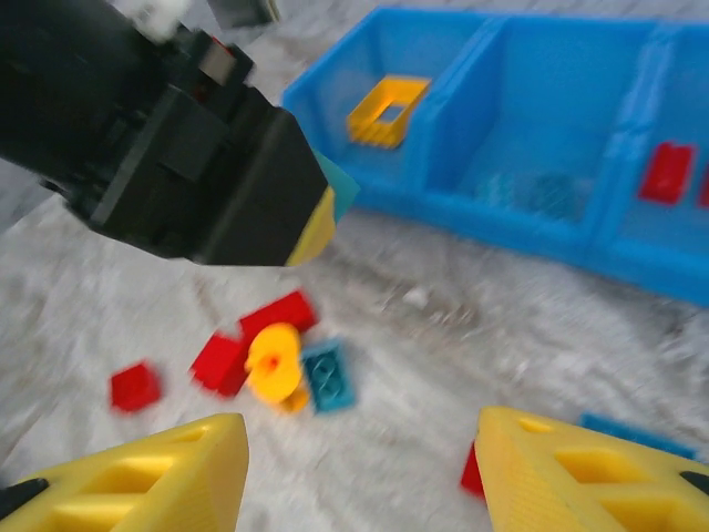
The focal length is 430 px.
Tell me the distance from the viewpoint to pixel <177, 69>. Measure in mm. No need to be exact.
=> approximately 116 millimetres
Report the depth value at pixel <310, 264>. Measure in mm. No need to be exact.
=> approximately 430 millimetres
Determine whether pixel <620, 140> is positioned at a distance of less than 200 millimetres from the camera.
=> no
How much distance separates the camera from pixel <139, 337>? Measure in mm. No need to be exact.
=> approximately 409 millimetres
